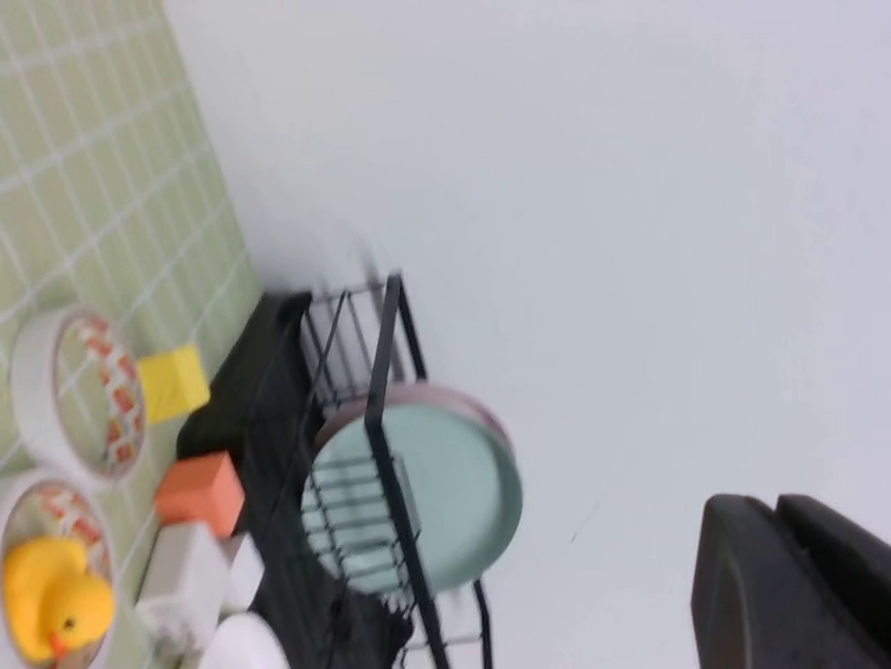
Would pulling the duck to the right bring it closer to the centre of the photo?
yes

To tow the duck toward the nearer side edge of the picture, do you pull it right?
no

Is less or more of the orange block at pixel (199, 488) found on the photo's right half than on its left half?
less

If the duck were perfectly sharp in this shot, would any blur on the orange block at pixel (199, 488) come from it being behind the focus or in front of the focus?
behind the focus

